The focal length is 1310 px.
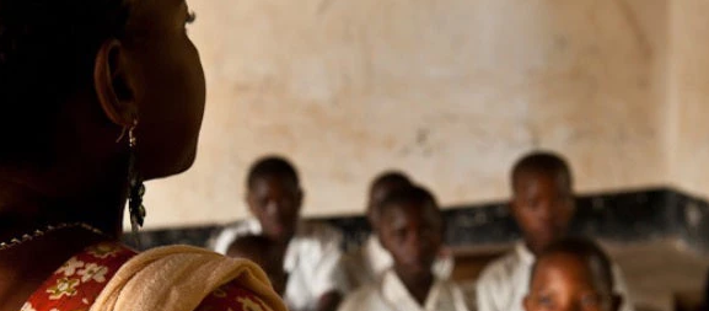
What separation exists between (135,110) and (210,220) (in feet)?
20.0

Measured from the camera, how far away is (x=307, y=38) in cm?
700

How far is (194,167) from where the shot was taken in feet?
22.3

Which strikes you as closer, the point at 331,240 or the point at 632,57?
the point at 331,240

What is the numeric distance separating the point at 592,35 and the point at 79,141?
22.4 ft

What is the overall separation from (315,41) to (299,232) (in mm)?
2639

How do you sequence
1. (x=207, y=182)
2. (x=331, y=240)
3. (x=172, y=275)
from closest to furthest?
(x=172, y=275), (x=331, y=240), (x=207, y=182)

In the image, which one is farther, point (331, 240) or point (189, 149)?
point (331, 240)

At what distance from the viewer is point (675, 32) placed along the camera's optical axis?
7.54 metres

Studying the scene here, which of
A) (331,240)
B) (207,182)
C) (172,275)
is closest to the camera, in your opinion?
(172,275)

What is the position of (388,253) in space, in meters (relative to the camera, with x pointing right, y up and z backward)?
(0.11, -0.31, -4.15)

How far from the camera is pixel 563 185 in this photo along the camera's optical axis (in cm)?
389

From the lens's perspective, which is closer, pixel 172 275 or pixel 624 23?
pixel 172 275

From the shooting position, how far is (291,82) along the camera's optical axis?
7016 mm

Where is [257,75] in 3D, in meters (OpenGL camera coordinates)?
(-0.51, 0.42, -6.95)

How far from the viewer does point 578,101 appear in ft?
24.6

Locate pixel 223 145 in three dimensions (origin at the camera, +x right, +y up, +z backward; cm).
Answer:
(-69, 5, -692)

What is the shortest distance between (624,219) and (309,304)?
392 cm

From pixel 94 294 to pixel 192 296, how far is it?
73 mm

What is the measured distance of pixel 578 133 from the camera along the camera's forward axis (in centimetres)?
753

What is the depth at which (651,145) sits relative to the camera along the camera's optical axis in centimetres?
768

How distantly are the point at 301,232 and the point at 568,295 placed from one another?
6.54ft

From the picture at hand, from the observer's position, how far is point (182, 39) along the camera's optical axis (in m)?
0.90
